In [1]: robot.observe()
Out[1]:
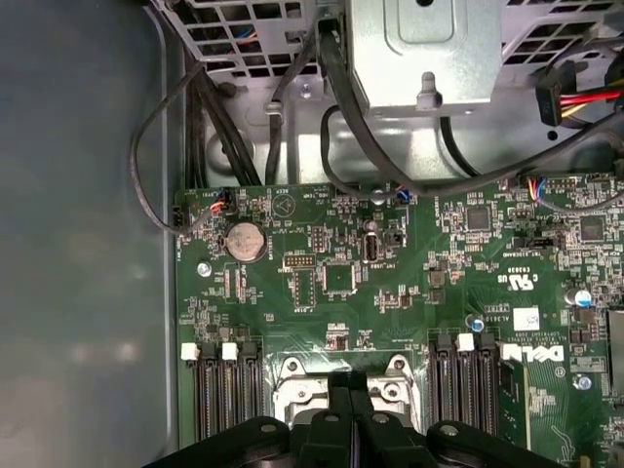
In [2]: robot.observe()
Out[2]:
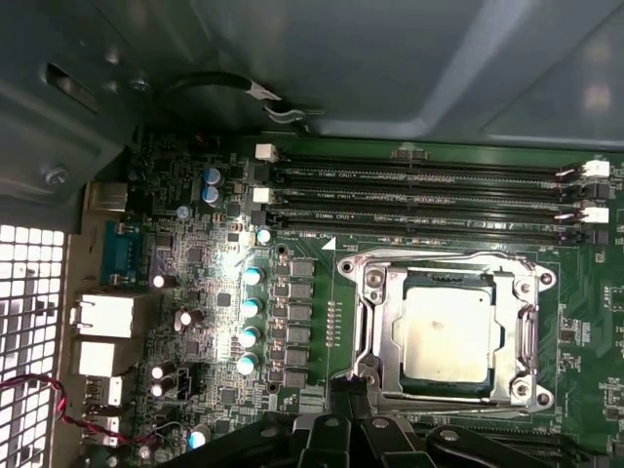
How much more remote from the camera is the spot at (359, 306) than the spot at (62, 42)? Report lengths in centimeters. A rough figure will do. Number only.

8

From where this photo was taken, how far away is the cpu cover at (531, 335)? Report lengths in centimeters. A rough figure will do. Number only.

17

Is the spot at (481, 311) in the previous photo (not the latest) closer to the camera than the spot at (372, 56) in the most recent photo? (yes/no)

No

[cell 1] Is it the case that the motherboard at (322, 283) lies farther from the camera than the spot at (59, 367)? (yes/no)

Yes

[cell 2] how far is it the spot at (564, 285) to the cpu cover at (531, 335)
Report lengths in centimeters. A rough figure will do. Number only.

3

